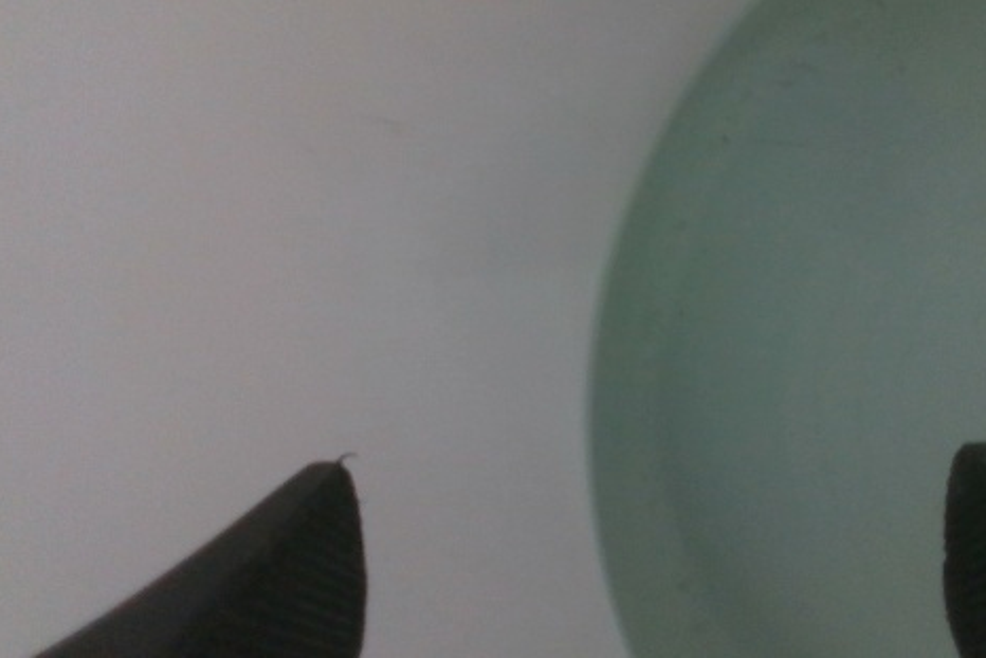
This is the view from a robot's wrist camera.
Q1. Is the mint green bowl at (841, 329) rightward of where the gripper currently is? Answer yes or no.
A1. Yes

Q2. How far forward is the mint green bowl, measured from the fingertips along where the gripper points? No need to be exact.
A2. Approximately 0.06 m

